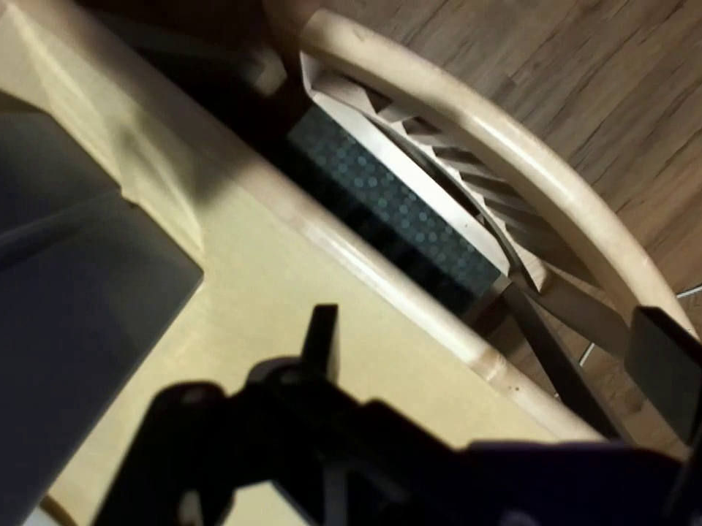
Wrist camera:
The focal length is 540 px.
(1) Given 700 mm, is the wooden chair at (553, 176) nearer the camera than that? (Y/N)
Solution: Y
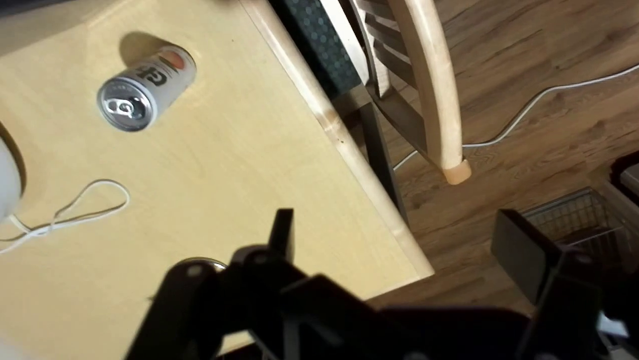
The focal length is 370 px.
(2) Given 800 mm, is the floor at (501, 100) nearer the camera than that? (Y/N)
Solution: N
